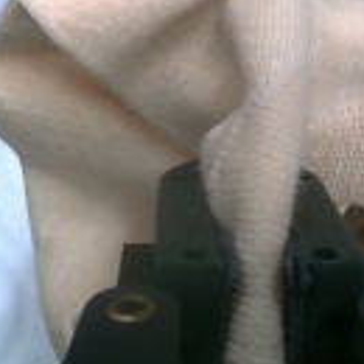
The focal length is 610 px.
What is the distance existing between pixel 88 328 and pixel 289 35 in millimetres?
51

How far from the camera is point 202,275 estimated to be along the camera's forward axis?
7.7 cm

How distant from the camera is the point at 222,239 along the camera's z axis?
88 mm

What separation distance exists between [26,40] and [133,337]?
0.05 meters

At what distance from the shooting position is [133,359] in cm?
6.2

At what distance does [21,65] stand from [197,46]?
0.03 m

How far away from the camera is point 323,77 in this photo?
9.6cm

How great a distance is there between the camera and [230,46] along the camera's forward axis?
0.09 meters

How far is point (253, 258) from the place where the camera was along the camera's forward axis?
8.7cm

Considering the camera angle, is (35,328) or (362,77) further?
(35,328)

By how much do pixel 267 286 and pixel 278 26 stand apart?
3.8 cm

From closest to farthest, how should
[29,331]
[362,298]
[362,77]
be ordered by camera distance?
[362,298] → [362,77] → [29,331]

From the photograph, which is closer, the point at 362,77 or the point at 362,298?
the point at 362,298

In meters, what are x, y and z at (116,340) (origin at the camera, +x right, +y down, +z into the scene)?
(-0.007, 0.017, 0.066)

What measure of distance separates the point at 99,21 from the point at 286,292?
0.05m

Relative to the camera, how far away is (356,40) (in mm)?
94

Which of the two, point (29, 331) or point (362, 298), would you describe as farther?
point (29, 331)

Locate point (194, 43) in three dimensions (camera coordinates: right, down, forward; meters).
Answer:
(0.002, -0.021, 0.093)

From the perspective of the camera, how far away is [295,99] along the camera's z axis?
0.09 meters

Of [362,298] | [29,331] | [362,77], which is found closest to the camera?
[362,298]

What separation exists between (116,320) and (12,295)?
0.477 ft

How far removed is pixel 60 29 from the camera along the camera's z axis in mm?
90

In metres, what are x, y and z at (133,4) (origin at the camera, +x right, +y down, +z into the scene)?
(-0.007, -0.026, 0.090)
